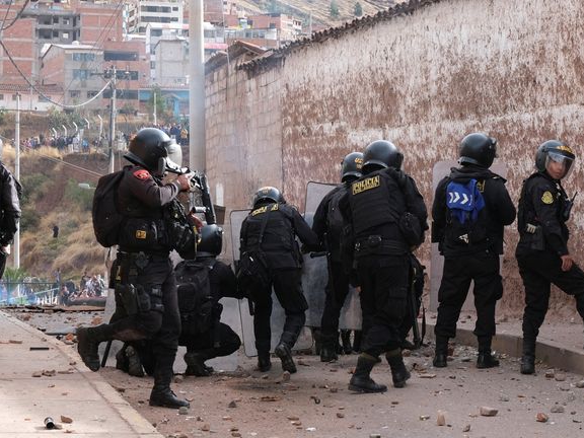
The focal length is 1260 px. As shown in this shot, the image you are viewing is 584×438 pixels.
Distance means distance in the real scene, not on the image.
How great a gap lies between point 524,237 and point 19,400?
4.31 m

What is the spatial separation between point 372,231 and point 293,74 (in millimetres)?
13099

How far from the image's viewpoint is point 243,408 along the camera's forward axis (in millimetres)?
8487

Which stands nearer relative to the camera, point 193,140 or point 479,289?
point 479,289

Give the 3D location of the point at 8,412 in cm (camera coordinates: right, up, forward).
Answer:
(-161, -110, 711)

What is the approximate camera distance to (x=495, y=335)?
11.3 metres

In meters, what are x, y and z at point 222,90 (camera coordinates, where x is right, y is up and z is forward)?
(-1.43, 2.64, 25.78)

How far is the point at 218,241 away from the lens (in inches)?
380

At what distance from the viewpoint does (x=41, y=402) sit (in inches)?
297

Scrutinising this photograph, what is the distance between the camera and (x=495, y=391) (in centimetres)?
900

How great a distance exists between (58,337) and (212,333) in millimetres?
4122

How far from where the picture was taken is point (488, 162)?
10053 millimetres

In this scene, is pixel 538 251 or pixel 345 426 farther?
pixel 538 251

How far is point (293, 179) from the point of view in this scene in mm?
21837

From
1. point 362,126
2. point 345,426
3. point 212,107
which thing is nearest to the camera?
point 345,426

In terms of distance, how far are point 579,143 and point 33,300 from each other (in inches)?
1018

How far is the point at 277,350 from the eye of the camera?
10110 millimetres

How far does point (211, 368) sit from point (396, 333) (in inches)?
75.5

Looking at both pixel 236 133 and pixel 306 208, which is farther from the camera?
pixel 236 133

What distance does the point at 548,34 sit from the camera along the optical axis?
1392 centimetres

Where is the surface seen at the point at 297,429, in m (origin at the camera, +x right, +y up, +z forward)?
(0.03, -1.27, 7.61)

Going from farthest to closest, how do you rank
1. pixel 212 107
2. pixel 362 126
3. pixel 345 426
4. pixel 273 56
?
1. pixel 212 107
2. pixel 273 56
3. pixel 362 126
4. pixel 345 426

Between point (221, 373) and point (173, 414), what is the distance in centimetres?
233
